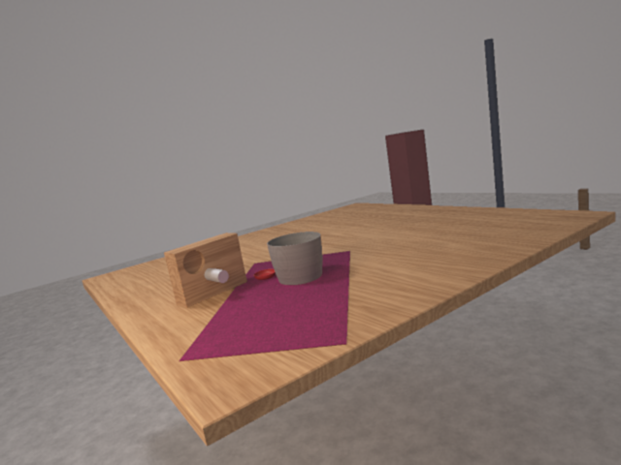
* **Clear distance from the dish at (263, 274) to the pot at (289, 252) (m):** 0.018
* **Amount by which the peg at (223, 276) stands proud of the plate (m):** 0.054
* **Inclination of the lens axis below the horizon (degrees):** 12
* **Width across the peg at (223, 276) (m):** 0.028
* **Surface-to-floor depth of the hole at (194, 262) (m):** 0.012
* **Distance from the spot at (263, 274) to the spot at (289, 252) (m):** 0.170
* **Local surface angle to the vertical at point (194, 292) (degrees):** 0
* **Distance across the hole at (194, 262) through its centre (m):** 0.054
